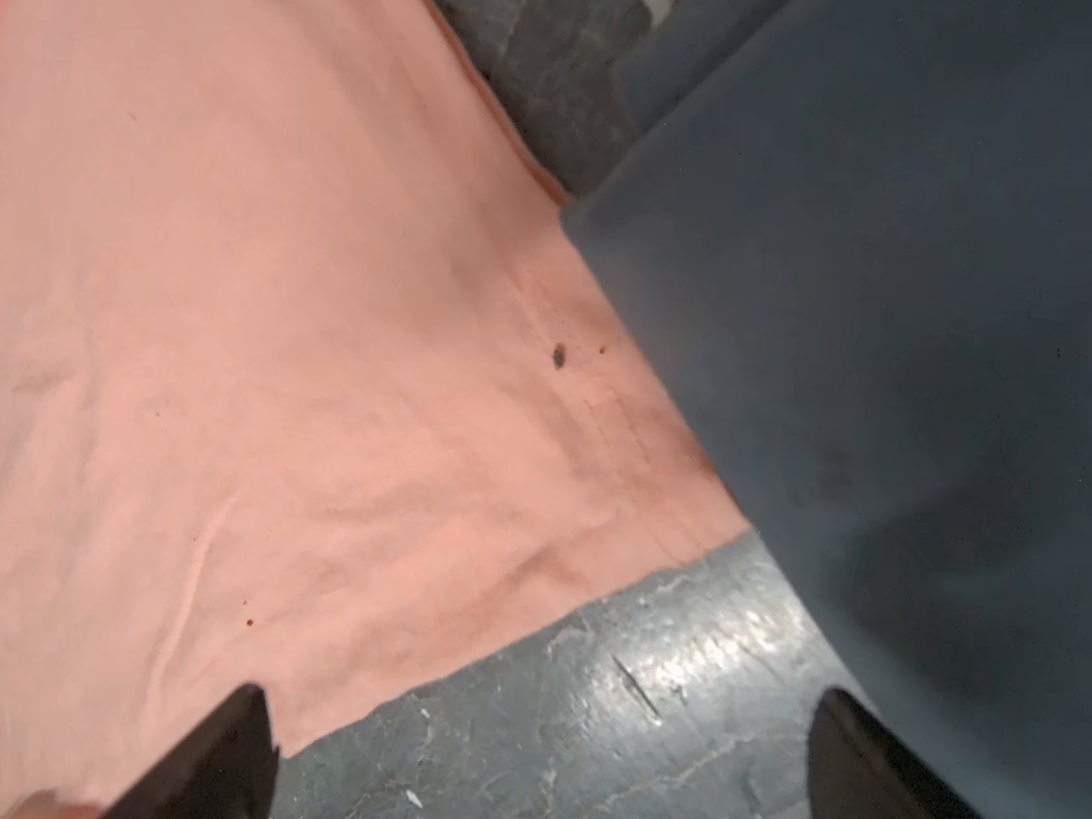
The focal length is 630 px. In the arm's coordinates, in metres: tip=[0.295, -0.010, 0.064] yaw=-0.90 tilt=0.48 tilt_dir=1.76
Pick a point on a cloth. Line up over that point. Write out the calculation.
Cloth: pixel (266, 422)
Where the gripper would land: (636, 540)
Gap right in the image ≈ -0.108 m
Gap up in the image ≈ 0.010 m
Image right, in the arm's axes = (cos(yaw), sin(yaw)) = (cos(-0.90), sin(-0.90)) = (0.622, -0.783)
Image up, in the arm's axes = (-sin(yaw), cos(yaw)) = (0.783, 0.622)
Move = gap right * image right + gap up * image up = -0.108 * (0.622, -0.783) + 0.010 * (0.783, 0.622) = (-0.059, 0.091) m
New position = tip + move = (0.295, -0.010) + (-0.059, 0.091) = (0.236, 0.081) m
Length of the move = sqrt((-0.059)^2 + 0.091^2) = 0.108 m
Lined up before moving (within 0.02 m)? 0.108 >= 0.02, so no
